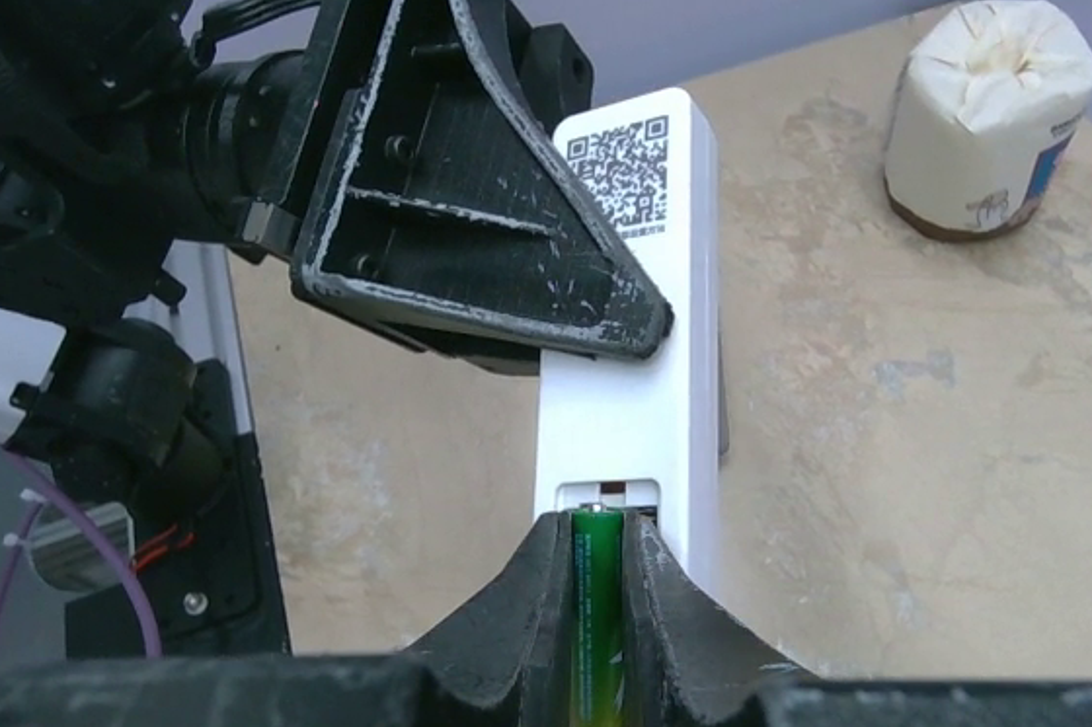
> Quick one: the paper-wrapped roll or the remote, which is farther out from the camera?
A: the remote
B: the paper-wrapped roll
B
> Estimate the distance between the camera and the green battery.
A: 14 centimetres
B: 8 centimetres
A
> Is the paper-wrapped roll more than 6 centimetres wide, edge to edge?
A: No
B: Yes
B
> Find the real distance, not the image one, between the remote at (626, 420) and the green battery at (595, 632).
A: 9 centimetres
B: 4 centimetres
B
